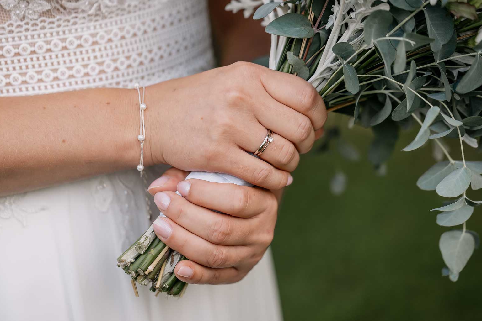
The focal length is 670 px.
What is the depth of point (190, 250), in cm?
43.9
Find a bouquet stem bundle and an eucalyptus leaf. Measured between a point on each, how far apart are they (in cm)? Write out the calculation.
Bouquet stem bundle: pixel (152, 265), depth ≈ 44.5 cm
Eucalyptus leaf: pixel (291, 26), depth ≈ 42.2 cm
Gap in the image plane ≈ 17.9 cm
Depth gap = 44.5 − 42.2 = 2.3 cm
Total distance = √(gap in the image plane² + depth gap²) = √(17.9² + 2.3²) = 18.0 cm
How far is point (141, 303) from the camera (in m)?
0.497
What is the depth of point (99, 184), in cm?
49.7
